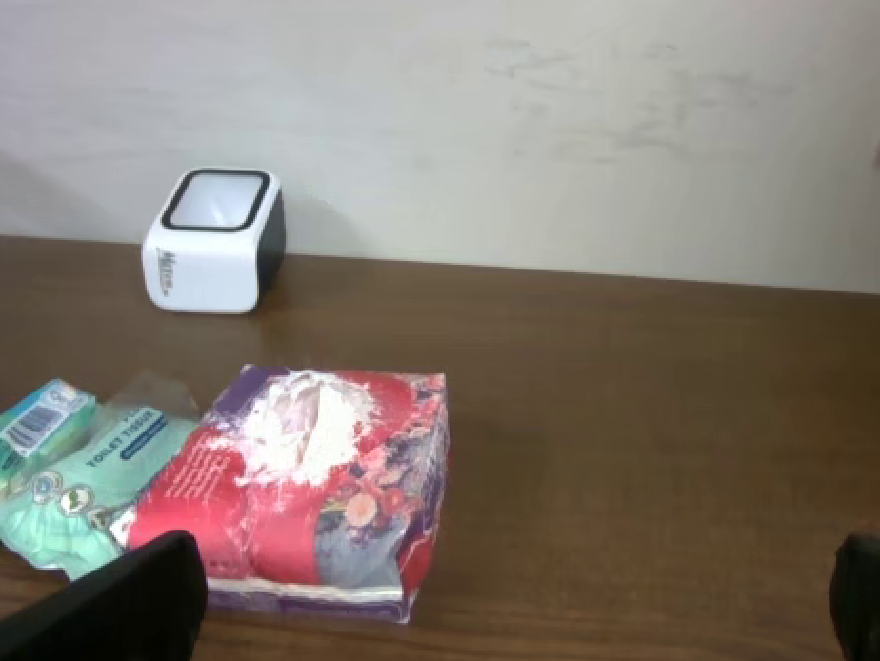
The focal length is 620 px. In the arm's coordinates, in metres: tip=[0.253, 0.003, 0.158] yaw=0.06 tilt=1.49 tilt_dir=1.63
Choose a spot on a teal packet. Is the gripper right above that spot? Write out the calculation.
Teal packet: pixel (39, 431)
Where the gripper would land: below the picture
Offset right in the picture ~ -0.226 m
Offset up in the picture ~ 0.171 m
Picture right, in the arm's axes = (cos(yaw), sin(yaw)) = (cos(0.06), sin(0.06)) = (0.998, 0.060)
Picture up, in the arm's axes = (-sin(yaw), cos(yaw)) = (-0.060, 0.998)
Move = offset right * picture right + offset up * picture up = -0.226 * (0.998, 0.060) + 0.171 * (-0.060, 0.998) = (-0.236, 0.157) m
Goal = tip + move = (0.253, 0.003) + (-0.236, 0.157) = (0.017, 0.160) m
Distance to move = sqrt((-0.236)**2 + 0.157**2) = 0.283 m
Lined up (within 0.02 m)? 0.283 >= 0.02, so no
